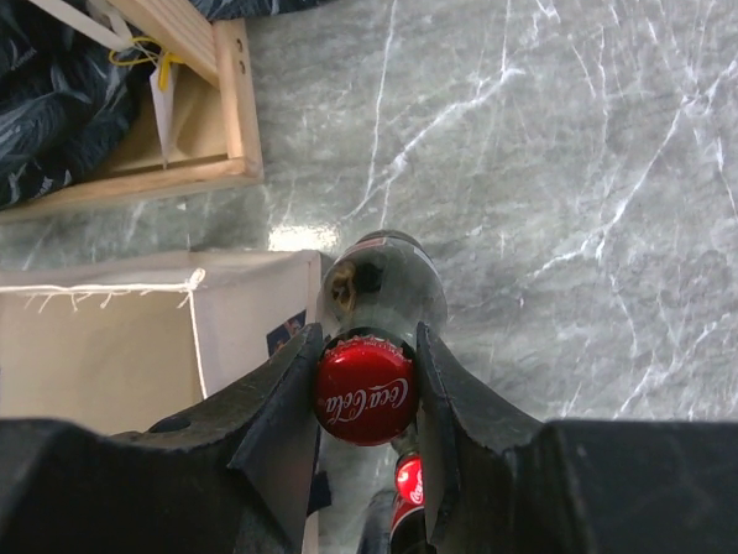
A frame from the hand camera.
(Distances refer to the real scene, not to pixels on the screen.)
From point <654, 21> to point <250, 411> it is 54.9 centimeters.
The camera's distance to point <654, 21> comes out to 45.7 centimeters.
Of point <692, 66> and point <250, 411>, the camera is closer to point <250, 411>.
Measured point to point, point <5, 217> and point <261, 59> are 30.9 centimeters apart.
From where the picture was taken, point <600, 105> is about 46.5 centimeters away.
